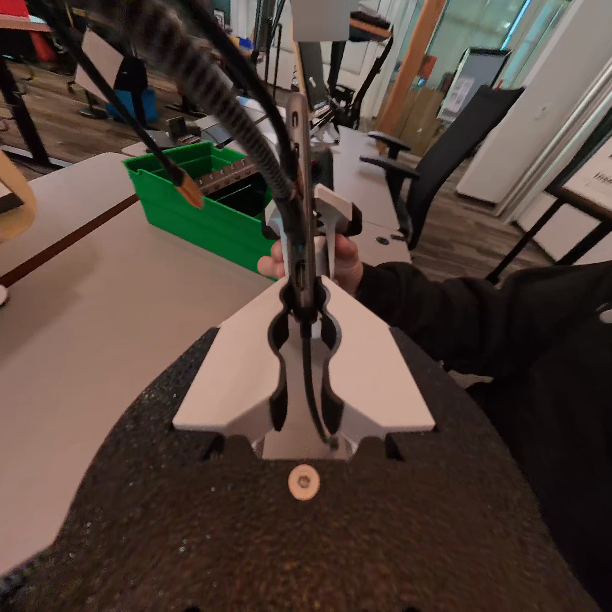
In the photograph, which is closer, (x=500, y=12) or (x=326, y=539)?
(x=326, y=539)

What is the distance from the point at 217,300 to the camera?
0.377m

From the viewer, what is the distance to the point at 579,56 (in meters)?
2.556

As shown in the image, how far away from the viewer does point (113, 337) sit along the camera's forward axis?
30.2 cm

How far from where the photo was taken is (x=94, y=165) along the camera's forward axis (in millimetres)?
562

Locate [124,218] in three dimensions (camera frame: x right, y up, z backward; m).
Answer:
(-0.324, 0.155, -0.457)

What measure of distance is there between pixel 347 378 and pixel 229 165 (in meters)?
0.531

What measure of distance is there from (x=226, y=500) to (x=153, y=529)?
0.040 feet

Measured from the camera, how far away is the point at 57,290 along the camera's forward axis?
1.076 feet

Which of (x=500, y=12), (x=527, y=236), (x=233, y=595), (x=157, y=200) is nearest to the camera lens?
(x=233, y=595)

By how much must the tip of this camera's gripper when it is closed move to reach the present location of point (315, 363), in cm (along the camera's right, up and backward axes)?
(1.2, -9.0, -18.5)

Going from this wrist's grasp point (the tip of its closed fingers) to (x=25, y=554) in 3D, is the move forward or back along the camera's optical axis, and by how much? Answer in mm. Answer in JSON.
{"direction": "forward", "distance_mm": 26}

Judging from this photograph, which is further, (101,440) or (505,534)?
(101,440)

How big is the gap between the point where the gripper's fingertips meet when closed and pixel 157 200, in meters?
0.388

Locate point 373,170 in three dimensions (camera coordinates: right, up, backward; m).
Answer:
(0.275, 0.551, -1.043)

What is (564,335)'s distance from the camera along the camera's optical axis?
314 millimetres

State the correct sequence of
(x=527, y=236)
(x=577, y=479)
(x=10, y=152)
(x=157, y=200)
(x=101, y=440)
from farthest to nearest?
(x=10, y=152), (x=527, y=236), (x=157, y=200), (x=577, y=479), (x=101, y=440)

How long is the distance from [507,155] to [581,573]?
4288 mm

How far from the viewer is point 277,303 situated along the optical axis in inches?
4.34

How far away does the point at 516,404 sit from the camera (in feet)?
1.099

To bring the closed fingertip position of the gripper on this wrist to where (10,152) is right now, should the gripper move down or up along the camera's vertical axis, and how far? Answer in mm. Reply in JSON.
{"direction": "up", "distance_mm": 1049}

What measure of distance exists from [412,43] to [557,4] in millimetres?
2355

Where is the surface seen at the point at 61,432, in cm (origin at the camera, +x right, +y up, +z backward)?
(-21.8, -11.3, -22.9)

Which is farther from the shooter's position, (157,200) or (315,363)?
(157,200)

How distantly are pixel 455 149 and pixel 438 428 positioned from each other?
4.311 ft

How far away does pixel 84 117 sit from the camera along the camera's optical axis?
2565 millimetres

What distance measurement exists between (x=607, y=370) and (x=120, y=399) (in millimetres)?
507
